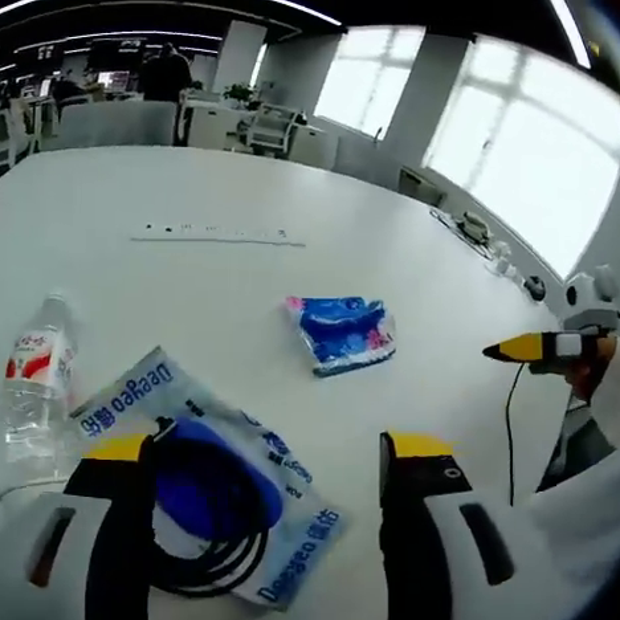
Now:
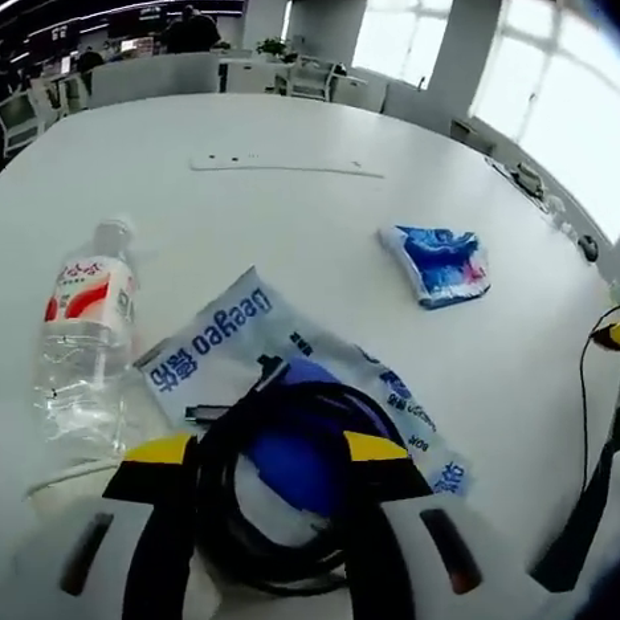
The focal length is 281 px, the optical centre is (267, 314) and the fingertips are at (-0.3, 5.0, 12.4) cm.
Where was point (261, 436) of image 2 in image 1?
[158, 475]
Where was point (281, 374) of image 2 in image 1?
[171, 431]
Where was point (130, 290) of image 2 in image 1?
[67, 358]
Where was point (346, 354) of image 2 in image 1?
[233, 417]
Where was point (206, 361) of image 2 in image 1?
[121, 416]
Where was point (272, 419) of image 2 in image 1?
[163, 463]
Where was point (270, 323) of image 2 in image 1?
[171, 391]
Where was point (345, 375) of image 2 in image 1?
[229, 434]
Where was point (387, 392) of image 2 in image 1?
[267, 449]
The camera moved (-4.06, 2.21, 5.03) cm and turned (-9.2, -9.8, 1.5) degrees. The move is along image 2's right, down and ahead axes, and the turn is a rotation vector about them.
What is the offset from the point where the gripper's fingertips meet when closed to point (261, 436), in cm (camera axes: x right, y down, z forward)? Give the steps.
Same point in image 1: (158, 475)
Lens distortion: too large to triangulate
Estimated depth ≈ 12.8 cm
Right of the camera ≈ -0.3 cm
Down from the camera ≈ 6.0 cm
From the fingertips = (right, down, depth) - fingertips = (-0.3, 6.0, 12.8) - (-0.3, 5.0, 12.4) = (0.0, 1.0, 0.4) cm
Is that point where the fingertips would close? yes
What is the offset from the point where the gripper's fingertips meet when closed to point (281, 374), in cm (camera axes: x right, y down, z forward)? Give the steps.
Same point in image 1: (171, 431)
Lens distortion: too large to triangulate
Estimated depth ≈ 14.8 cm
Right of the camera = (x - centre x) * depth / focal length = (281 - 267) * 14.8 / 281 = 0.7 cm
Down from the camera = (y - centre y) * depth / focal length = (374 - 314) * 14.8 / 281 = 3.2 cm
From the fingertips = (right, down, depth) - fingertips = (0.7, 3.2, 14.8) - (-0.3, 5.0, 12.4) = (1.0, -1.8, 2.4) cm
Is that point where the fingertips would close? no
